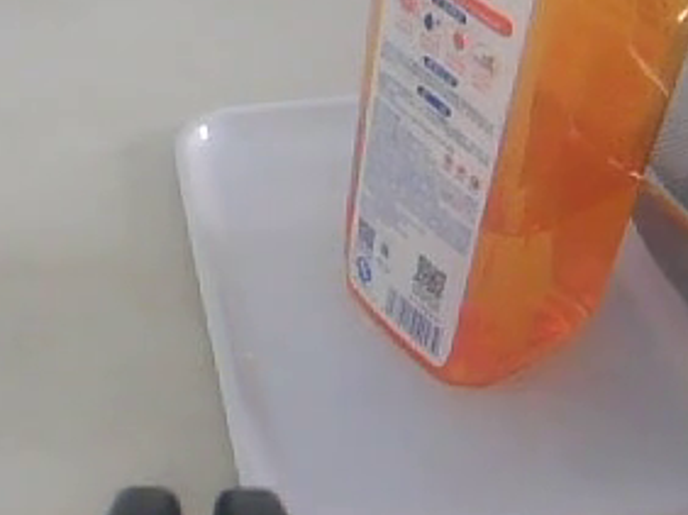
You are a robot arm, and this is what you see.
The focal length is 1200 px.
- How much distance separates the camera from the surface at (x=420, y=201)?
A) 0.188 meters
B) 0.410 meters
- B
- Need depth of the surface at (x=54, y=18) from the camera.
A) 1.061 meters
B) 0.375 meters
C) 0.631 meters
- C
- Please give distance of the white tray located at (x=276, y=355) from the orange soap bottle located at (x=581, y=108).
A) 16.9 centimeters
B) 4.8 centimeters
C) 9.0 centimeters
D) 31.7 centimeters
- A
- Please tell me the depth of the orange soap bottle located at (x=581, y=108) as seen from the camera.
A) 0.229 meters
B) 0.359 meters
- B
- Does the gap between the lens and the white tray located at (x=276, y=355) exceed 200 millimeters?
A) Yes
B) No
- A
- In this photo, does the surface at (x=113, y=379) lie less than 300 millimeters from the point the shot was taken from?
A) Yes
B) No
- B
